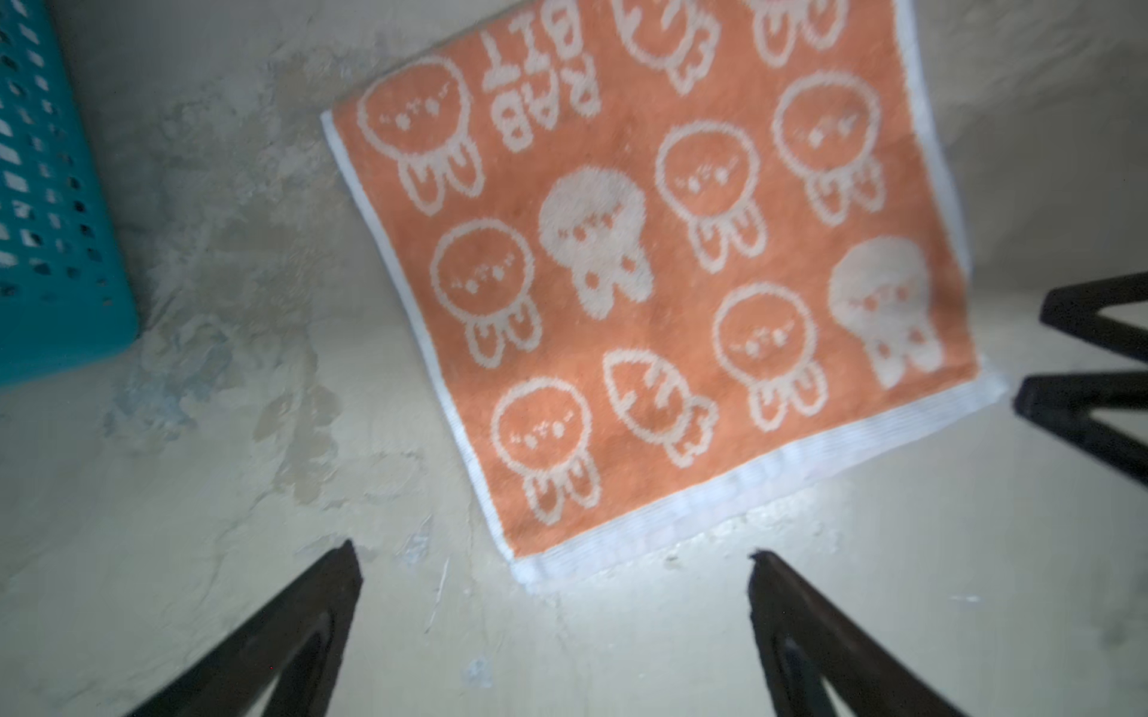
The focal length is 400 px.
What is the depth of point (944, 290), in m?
0.20
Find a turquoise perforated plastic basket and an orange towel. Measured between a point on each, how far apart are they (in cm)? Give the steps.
Turquoise perforated plastic basket: pixel (85, 309), depth ≈ 17.0 cm
Orange towel: pixel (652, 187), depth ≈ 19.7 cm
Gap in the image plane ≈ 25.4 cm
Depth gap = 19.7 − 17.0 = 2.7 cm
Total distance = √(gap in the image plane² + depth gap²) = √(25.4² + 2.7²) = 25.5 cm
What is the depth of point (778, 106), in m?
0.19
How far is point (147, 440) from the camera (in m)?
0.21
